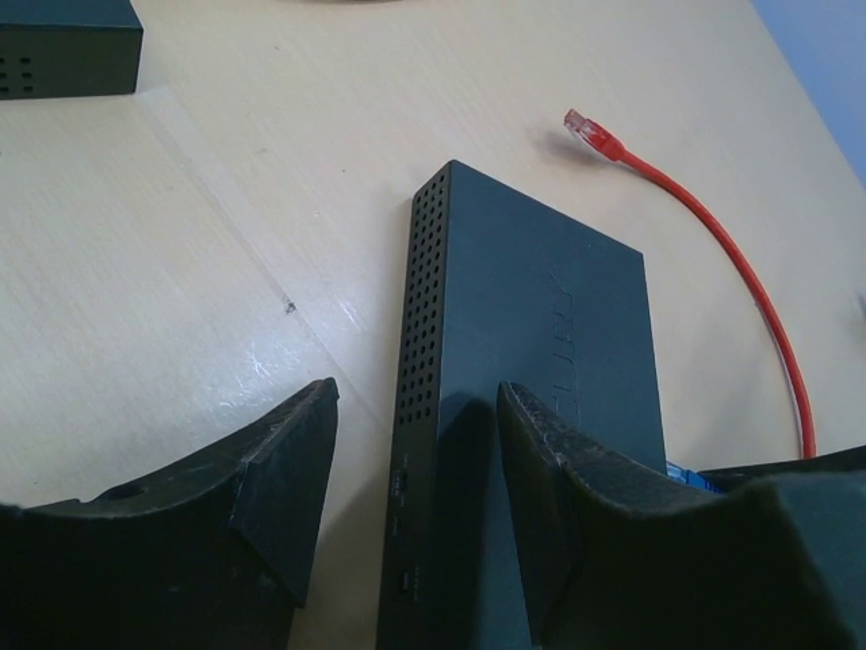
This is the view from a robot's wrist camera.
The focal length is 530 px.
How much space is there between your fingertips and the ported box @ x=64, y=48? Answer in a sentence. -> The separation between the fingertips and the ported box @ x=64, y=48 measures 4.7 inches.
